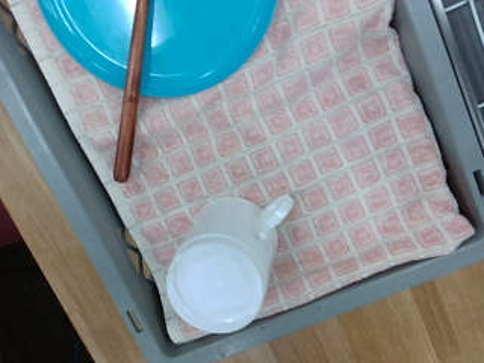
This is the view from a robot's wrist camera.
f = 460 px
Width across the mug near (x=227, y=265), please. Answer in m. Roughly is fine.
Close to 0.06m.

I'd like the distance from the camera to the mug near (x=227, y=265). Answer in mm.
I'd say 301mm.

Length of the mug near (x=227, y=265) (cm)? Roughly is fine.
It's about 10cm long.

